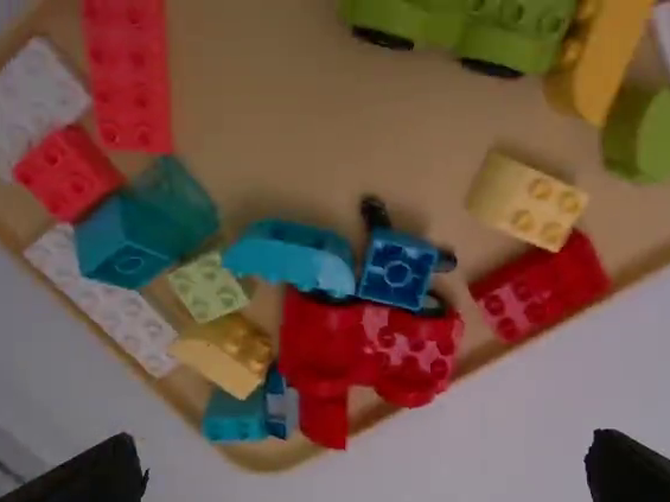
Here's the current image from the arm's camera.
* **the pale yellow block at (529, 199) longest visible dimension:** 5.3 centimeters
* **object width the pale yellow block at (529, 199):** 3.3 centimeters
* **the orange-yellow block at (603, 57) vs the pale yellow block at (529, 199) nearer:** the orange-yellow block
* **the red block at (541, 288) depth (from camera):** 23.5 centimeters
